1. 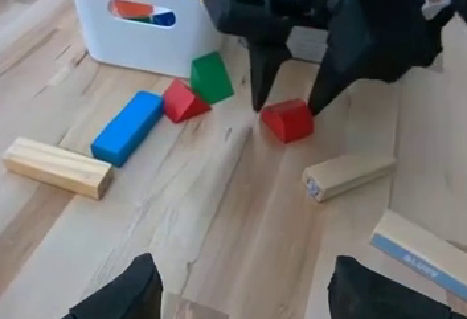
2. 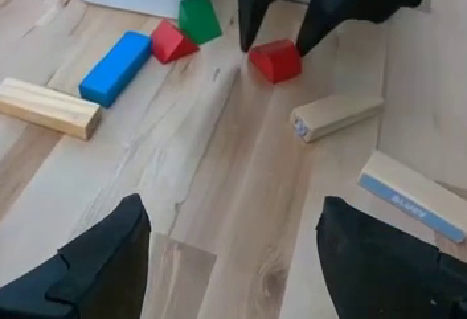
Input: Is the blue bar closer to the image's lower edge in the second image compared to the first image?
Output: no
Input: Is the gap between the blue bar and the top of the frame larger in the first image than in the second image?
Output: yes
